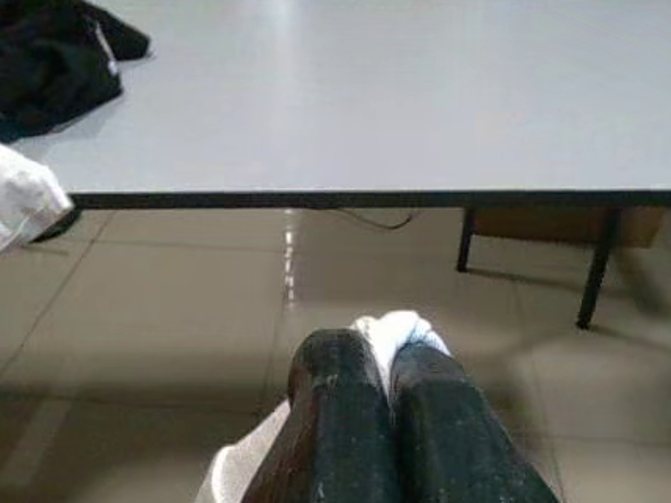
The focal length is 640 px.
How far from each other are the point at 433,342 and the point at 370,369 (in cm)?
1.5

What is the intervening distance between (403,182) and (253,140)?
14.2cm

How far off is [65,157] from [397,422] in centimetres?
51.4

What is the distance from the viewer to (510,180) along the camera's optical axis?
19.40 inches

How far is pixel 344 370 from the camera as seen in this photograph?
0.269ft

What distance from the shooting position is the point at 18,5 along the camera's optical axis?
1.968 feet

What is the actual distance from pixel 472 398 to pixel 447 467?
14 mm

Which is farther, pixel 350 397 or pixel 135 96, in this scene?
pixel 135 96

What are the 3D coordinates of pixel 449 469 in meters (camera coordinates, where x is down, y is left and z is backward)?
(0.022, -0.012, -0.064)

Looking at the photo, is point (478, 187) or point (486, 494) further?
point (478, 187)

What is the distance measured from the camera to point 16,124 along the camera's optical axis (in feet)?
1.808

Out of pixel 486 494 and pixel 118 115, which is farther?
pixel 118 115

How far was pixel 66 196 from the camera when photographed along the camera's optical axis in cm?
47.5

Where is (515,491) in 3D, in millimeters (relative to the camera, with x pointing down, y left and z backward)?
(24, -18, -62)

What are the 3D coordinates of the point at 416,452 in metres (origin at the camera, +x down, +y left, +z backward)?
(0.022, -0.009, -0.068)

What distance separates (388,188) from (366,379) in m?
0.408

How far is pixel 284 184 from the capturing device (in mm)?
490

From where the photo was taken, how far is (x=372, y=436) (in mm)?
69

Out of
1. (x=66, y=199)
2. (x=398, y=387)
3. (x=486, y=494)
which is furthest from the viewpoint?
(x=66, y=199)

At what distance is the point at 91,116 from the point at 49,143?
2.28 inches

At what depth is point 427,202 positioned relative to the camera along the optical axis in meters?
0.488

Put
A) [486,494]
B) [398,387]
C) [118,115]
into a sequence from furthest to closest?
[118,115] > [398,387] > [486,494]

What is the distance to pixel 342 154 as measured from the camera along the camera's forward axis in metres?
0.528
